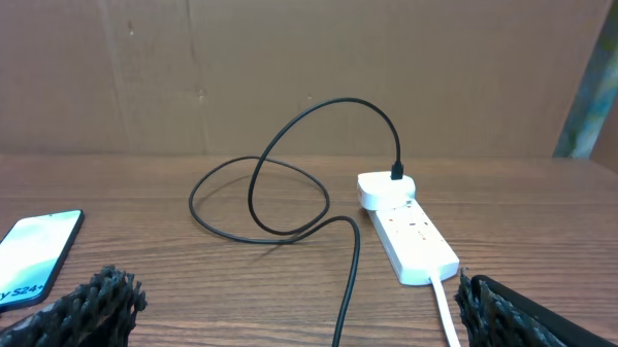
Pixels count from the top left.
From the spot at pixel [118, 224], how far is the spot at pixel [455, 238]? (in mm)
426

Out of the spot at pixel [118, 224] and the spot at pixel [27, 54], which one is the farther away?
spot at pixel [27, 54]

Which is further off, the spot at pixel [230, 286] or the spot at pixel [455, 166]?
spot at pixel [455, 166]

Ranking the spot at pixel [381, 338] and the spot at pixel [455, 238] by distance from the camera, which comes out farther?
spot at pixel [455, 238]

